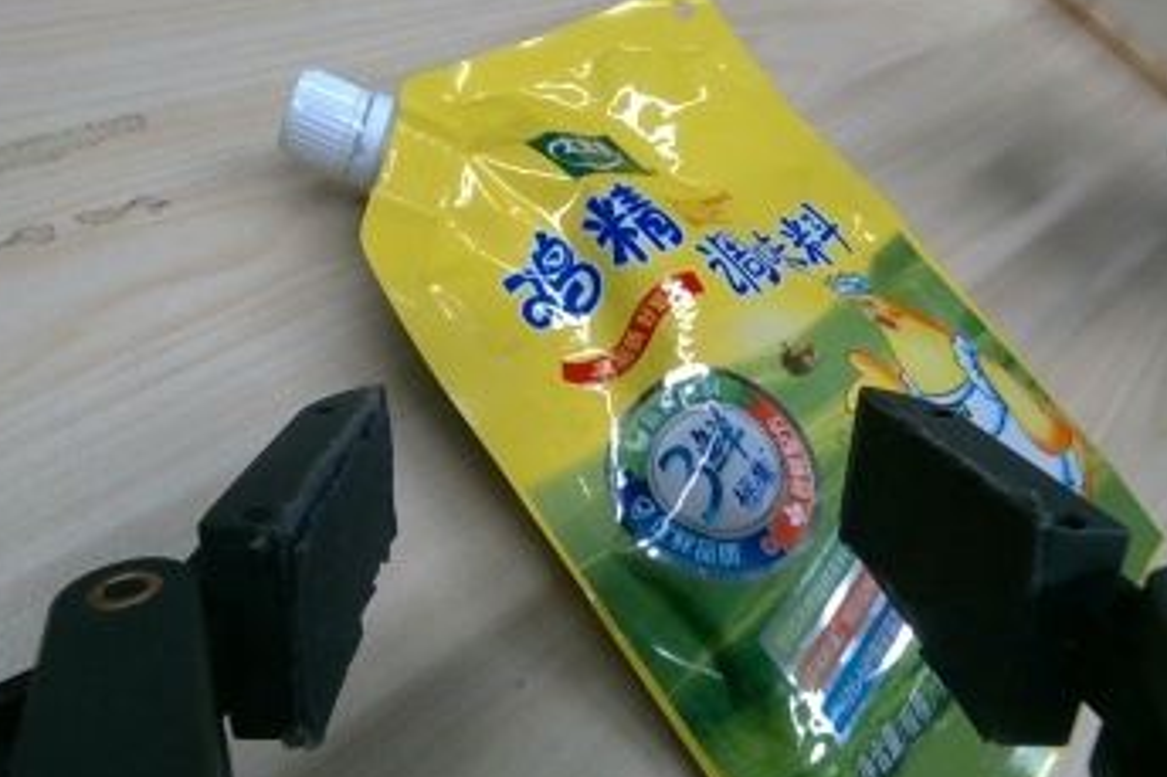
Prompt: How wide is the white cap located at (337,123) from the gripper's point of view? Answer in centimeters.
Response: about 2.1 cm

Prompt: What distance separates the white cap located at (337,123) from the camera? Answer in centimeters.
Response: about 15.7 cm

